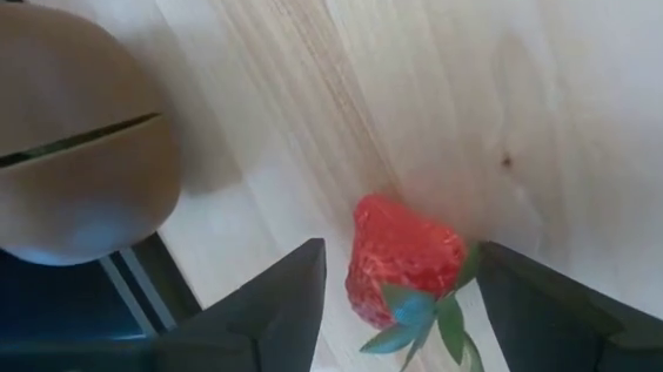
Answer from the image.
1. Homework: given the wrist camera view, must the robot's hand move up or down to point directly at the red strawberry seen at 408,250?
Up
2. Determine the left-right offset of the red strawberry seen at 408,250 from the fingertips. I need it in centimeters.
0.3 centimeters left
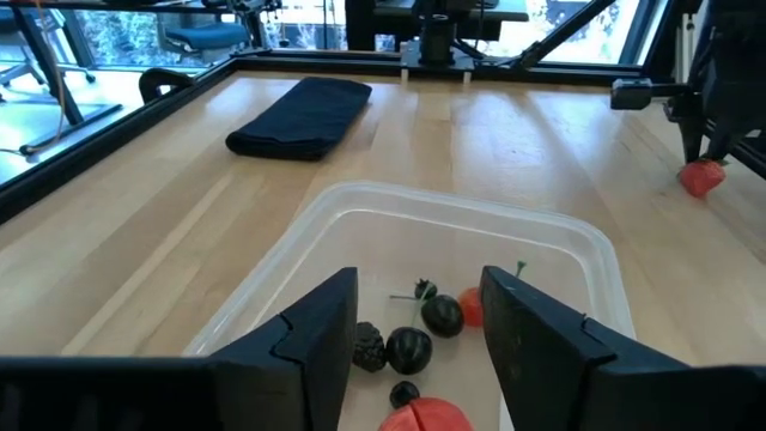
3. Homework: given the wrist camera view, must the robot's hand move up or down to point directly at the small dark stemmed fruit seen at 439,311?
Down
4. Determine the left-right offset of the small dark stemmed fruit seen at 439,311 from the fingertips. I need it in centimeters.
2.2 centimeters right
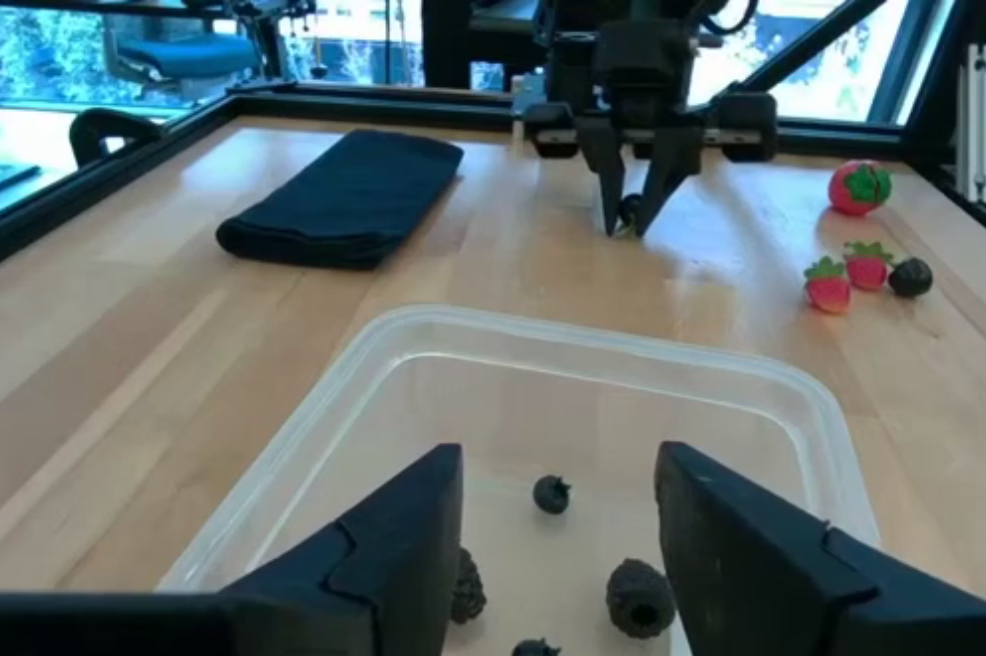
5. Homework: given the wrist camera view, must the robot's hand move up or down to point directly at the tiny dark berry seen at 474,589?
Down
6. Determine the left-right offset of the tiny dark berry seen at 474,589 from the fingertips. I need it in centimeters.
2.1 centimeters left
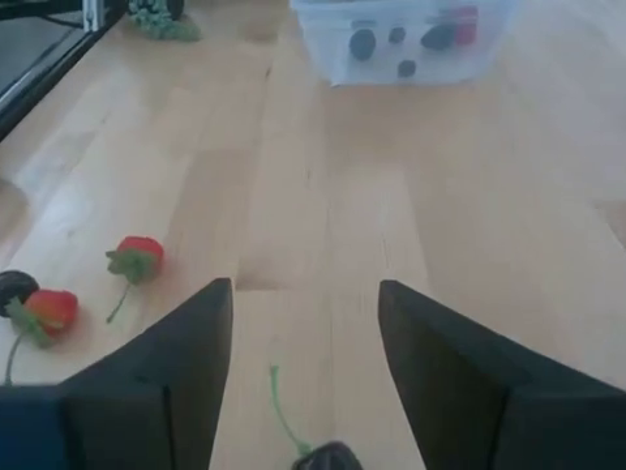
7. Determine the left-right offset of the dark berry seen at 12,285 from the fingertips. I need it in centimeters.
13.8 centimeters left
